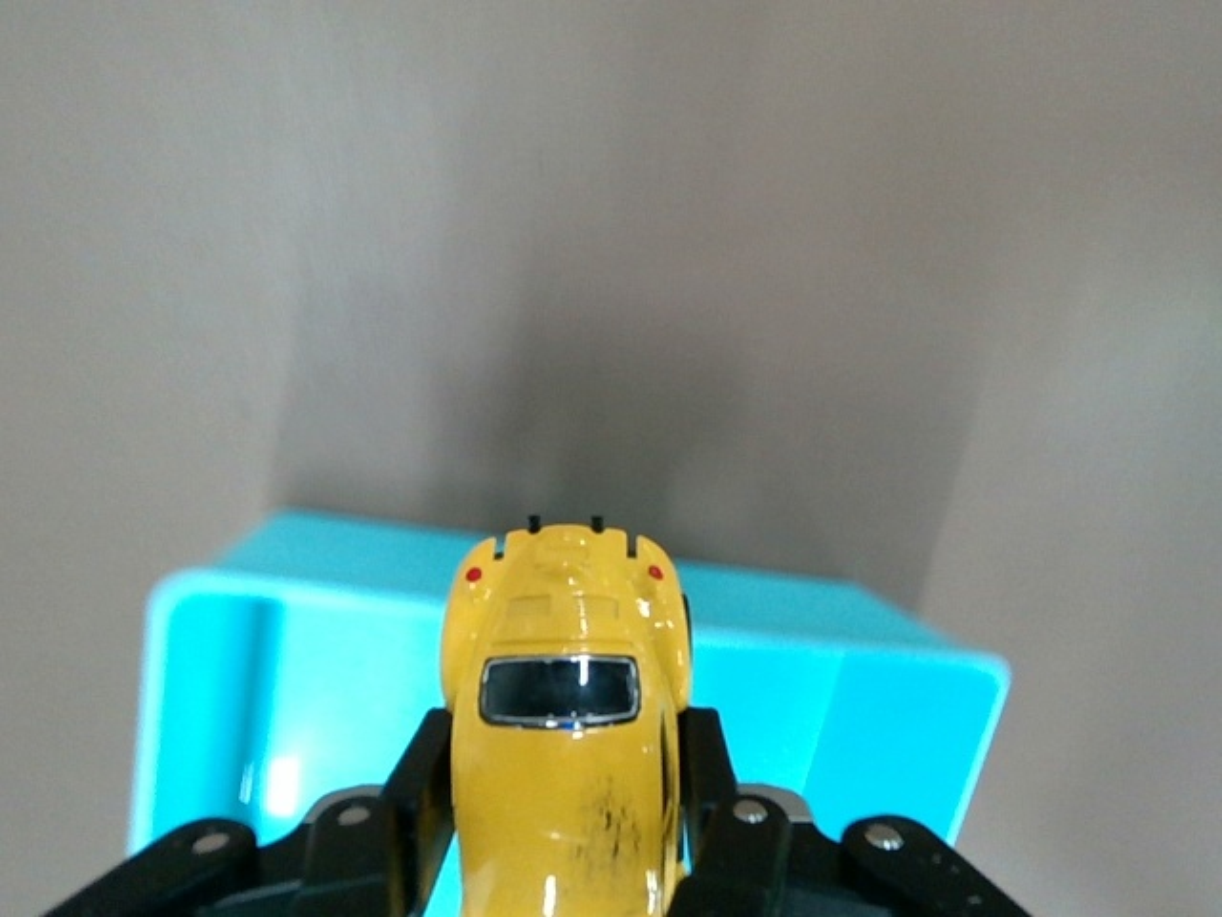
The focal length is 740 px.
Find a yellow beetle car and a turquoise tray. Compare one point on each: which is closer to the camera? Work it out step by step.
Yellow beetle car: pixel (566, 640), depth ≈ 12.4 cm
Turquoise tray: pixel (291, 686), depth ≈ 33.3 cm
Depths: 12.4 < 33.3
Answer: yellow beetle car
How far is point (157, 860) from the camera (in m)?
0.103
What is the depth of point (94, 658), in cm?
31.4
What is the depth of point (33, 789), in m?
0.322
